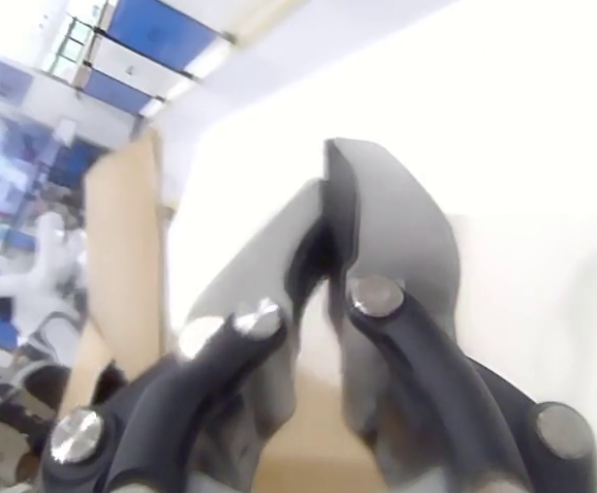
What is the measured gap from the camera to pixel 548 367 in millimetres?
235

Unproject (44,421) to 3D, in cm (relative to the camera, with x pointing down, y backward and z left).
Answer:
(15.7, -47.7, 23.0)

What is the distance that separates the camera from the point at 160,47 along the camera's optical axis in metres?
4.937

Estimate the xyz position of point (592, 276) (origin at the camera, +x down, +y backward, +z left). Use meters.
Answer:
(0.015, -0.226, -0.137)

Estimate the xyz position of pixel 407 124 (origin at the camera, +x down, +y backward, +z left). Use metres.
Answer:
(-0.096, -0.387, -0.086)

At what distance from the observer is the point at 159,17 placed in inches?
172.37

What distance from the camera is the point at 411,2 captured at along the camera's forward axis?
79.63 inches

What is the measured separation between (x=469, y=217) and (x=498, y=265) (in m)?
0.040

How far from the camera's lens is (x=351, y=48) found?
2418 millimetres

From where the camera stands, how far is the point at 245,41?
4.172 meters

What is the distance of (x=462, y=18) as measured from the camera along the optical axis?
357 mm

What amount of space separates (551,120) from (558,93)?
16 mm

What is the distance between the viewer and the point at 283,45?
10.959ft

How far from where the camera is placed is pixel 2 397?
0.466 metres
